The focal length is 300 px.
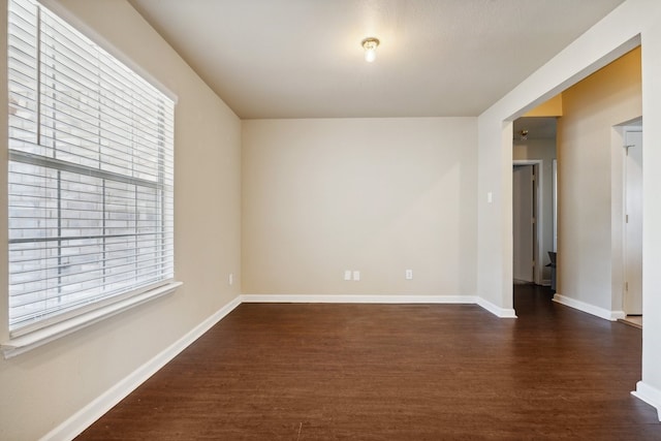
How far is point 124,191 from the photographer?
6.23 feet

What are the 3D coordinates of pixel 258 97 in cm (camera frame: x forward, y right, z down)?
(329, -79, -135)

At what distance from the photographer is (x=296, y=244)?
4023mm

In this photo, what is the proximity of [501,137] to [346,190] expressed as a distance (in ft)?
6.19

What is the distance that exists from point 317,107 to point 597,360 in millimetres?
3525

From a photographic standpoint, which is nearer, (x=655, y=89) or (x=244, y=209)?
(x=655, y=89)

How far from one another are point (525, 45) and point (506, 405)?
2523mm

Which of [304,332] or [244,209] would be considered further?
[244,209]

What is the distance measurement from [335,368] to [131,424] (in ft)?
4.06

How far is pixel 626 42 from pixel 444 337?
2495 millimetres

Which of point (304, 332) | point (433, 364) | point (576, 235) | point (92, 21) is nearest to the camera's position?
point (92, 21)

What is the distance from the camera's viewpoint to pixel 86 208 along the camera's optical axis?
160 cm

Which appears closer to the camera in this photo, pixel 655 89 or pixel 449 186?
pixel 655 89

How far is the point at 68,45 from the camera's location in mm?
1481

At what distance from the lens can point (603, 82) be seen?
339 centimetres

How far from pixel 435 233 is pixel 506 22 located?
8.05 ft

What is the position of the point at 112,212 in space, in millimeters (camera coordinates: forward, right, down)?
(1785, -1299, -49)

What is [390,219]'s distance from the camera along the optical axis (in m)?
3.97

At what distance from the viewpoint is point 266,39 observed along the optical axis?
2.22 m

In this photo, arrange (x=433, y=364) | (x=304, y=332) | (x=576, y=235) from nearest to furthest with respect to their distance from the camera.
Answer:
(x=433, y=364), (x=304, y=332), (x=576, y=235)

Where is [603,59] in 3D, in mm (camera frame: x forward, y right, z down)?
(2029, 1847, -1089)

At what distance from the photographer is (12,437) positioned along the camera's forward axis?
121 centimetres

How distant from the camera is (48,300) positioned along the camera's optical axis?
1376 millimetres
